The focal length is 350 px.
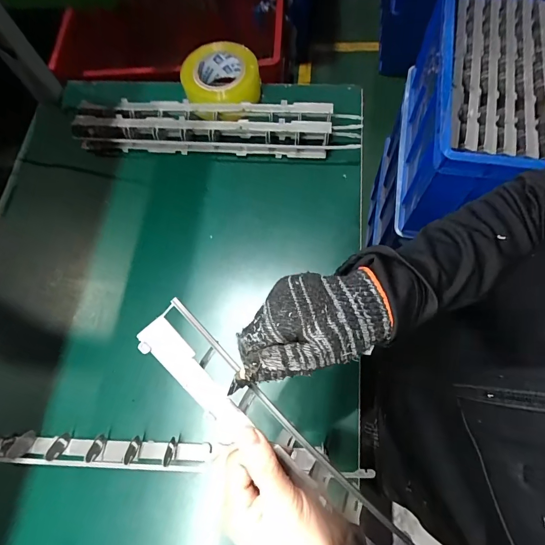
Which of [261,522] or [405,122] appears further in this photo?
[405,122]

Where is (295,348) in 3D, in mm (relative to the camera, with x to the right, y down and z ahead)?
(17, 54, 249)

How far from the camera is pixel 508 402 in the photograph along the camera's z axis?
206mm

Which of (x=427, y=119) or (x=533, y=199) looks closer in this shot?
(x=533, y=199)

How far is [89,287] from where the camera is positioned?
21.64 inches

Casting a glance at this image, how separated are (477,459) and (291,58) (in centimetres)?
169.0

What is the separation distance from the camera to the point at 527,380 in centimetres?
19.7

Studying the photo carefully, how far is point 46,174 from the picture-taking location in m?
0.618

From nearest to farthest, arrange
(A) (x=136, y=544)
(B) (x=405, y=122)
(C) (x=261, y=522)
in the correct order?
(C) (x=261, y=522) → (A) (x=136, y=544) → (B) (x=405, y=122)

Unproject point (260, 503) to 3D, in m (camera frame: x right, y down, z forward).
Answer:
(-0.008, 0.151, 0.231)

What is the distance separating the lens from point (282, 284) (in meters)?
0.267

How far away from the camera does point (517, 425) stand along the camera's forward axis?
197mm

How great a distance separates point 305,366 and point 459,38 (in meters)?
0.853

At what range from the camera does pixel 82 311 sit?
53.5cm

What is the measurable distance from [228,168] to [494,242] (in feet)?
1.416

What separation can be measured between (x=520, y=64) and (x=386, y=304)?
2.411 feet

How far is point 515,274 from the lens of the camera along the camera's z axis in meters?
0.259

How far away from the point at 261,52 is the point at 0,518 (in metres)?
1.701

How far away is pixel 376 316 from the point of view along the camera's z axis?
0.849 feet

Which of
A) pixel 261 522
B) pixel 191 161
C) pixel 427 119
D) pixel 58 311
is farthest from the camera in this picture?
pixel 427 119

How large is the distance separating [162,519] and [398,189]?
80.4cm

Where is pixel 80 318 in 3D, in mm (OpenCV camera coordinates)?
(-287, 69, 529)

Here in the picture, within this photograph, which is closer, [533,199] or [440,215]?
[533,199]
